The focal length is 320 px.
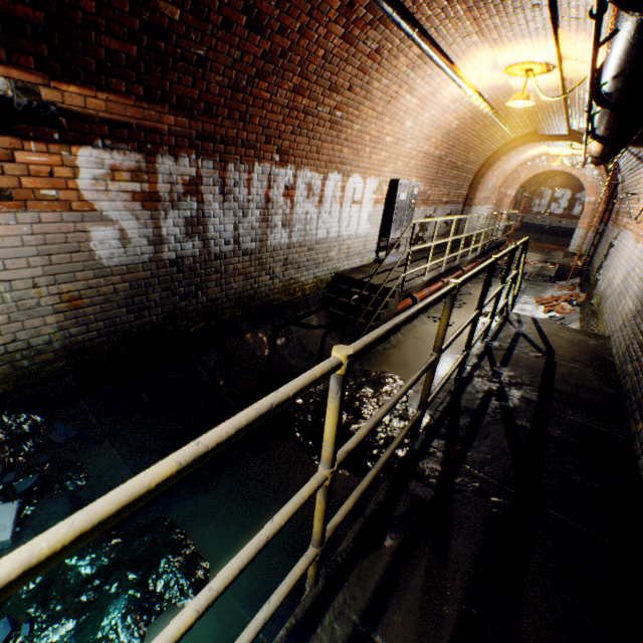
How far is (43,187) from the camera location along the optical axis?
270 centimetres

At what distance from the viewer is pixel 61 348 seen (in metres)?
3.19

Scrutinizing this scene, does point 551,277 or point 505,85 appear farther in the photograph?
point 551,277

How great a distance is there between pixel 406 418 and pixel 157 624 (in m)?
3.07

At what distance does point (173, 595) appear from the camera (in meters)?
2.21

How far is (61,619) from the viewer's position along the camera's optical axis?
2064mm

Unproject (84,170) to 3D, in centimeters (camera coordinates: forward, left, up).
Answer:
(287, 211, 135)

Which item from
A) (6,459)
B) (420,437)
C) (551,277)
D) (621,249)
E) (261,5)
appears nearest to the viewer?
(420,437)

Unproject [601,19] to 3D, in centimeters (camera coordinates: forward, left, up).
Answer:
(152, -132, 142)

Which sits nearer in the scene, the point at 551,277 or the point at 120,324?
the point at 120,324

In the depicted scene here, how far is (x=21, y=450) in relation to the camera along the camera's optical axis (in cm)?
279

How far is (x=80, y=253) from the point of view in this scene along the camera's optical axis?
3.07 meters

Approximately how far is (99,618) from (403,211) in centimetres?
805

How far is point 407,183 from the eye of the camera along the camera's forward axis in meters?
7.50

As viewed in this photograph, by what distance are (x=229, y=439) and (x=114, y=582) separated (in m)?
2.52

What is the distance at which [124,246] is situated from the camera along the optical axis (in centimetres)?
335

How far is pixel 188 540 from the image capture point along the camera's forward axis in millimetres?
2574

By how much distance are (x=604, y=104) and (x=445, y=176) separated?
7.57 m

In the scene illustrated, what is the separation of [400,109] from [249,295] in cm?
437

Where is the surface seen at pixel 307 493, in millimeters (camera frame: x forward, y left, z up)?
(1133, 48, -607)

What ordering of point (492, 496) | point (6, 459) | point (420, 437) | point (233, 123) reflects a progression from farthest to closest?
point (233, 123) > point (6, 459) > point (420, 437) > point (492, 496)

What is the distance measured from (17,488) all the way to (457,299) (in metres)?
9.01
